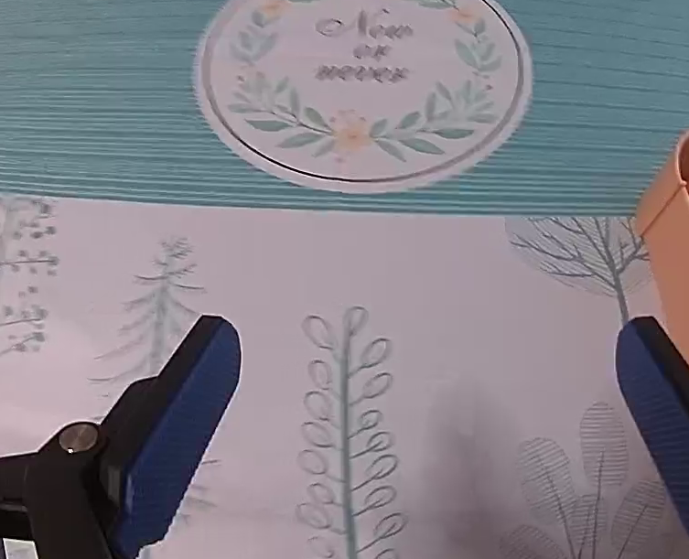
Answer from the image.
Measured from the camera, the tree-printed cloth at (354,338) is 24.7 centimeters away.
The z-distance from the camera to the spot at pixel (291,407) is 23.5 centimeters.
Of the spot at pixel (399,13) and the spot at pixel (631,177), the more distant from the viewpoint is the spot at pixel (399,13).
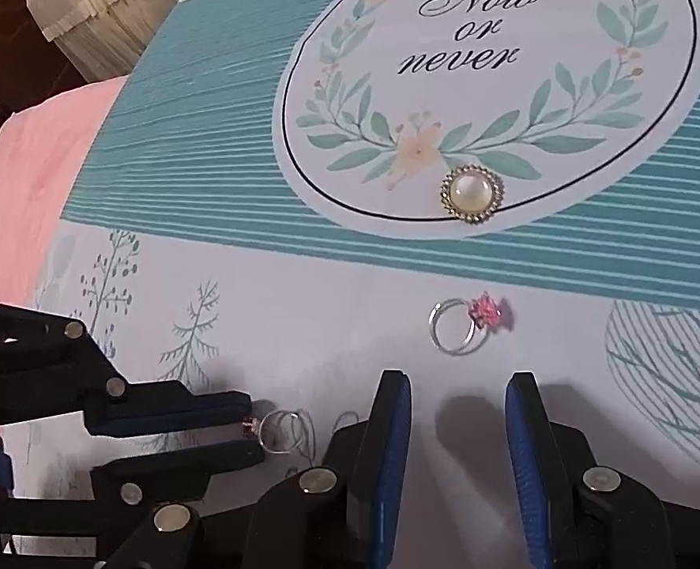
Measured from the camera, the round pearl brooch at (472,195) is 15.4 centimeters away.
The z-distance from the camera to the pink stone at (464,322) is 14.3 centimeters.
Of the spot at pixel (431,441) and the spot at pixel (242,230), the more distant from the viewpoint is the spot at pixel (242,230).
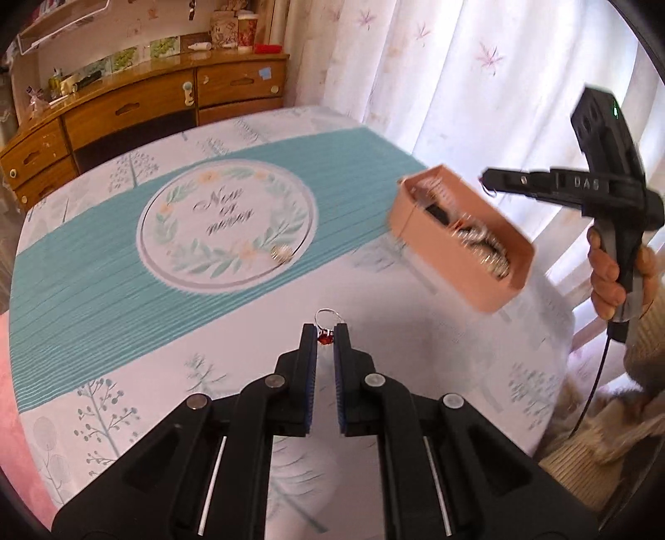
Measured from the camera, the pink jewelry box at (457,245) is 21.9 centimeters away.
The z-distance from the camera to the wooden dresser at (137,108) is 55.7 centimeters.
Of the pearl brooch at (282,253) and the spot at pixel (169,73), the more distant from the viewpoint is the spot at pixel (169,73).
